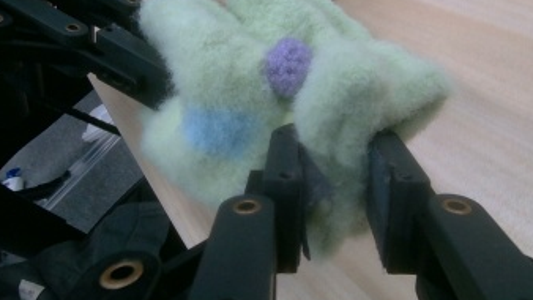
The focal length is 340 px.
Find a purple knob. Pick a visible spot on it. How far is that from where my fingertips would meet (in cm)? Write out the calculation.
Where the fingertips would meet: at (326, 147), depth ~ 11.2 cm
Purple knob: at (289, 65), depth ~ 9.3 cm
Ahead = object depth - fingertip depth = 9.3 - 11.2 = -1.9 cm
Right of the fingertips ~ -1.1 cm
Down from the fingertips ~ -2.3 cm
Distance = sqrt(ahead**2 + right**2 + down**2) = sqrt((-1.9)**2 + (-1.1)**2 + (-2.3)**2) = 3.2 cm
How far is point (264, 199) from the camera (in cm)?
7.0
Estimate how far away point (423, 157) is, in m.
0.155
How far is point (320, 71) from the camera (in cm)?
8.6
